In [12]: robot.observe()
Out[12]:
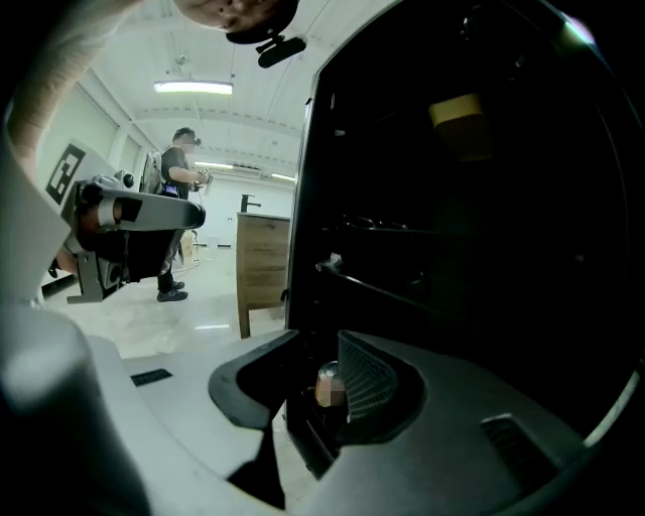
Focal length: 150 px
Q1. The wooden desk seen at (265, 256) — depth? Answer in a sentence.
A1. The depth of the wooden desk seen at (265, 256) is 84.1 cm.

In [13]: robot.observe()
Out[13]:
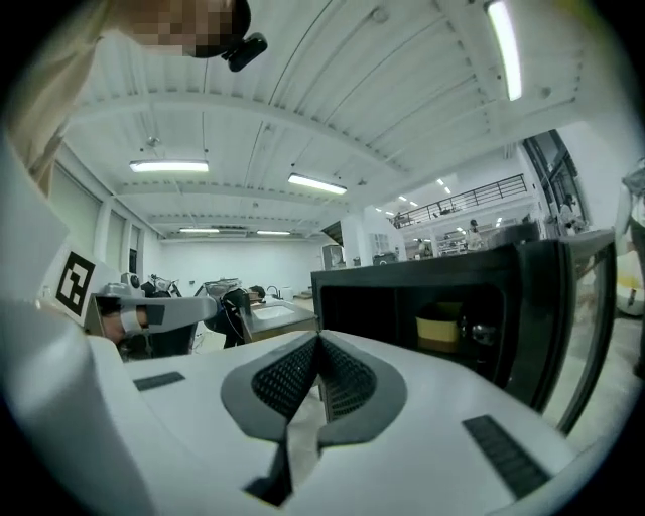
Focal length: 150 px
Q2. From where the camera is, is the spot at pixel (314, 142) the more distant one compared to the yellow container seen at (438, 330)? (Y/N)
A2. Y

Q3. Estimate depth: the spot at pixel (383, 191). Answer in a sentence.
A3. Seen from the camera, the spot at pixel (383, 191) lies at a depth of 358.0 cm.

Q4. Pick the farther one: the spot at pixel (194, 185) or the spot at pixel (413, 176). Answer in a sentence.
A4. Given the spot at pixel (194, 185) and the spot at pixel (413, 176), the farther one from the lens is the spot at pixel (413, 176).

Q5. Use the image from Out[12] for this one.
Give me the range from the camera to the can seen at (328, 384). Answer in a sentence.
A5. Measured from the camera, the can seen at (328, 384) is 25.5 cm away.

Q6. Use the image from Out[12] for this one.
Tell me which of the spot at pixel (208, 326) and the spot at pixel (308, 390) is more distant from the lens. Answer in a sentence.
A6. Comparing the spot at pixel (208, 326) with the spot at pixel (308, 390), the object at greater depth is the spot at pixel (208, 326).

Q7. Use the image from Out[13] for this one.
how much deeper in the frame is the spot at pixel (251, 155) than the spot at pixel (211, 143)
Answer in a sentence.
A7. The depth of the spot at pixel (251, 155) minus the depth of the spot at pixel (211, 143) comes out to 47.1 cm.

